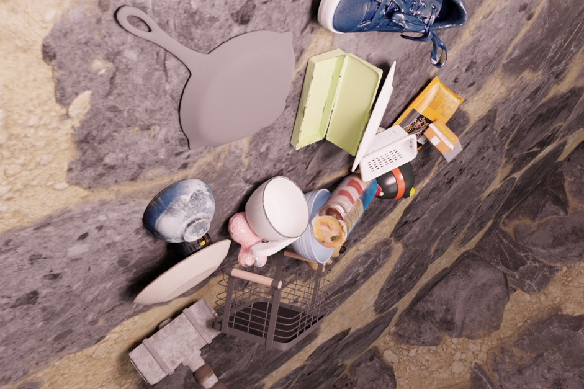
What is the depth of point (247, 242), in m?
1.02
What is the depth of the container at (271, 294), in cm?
113.7
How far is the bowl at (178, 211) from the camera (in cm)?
87.9
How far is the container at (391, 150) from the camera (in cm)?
117.3
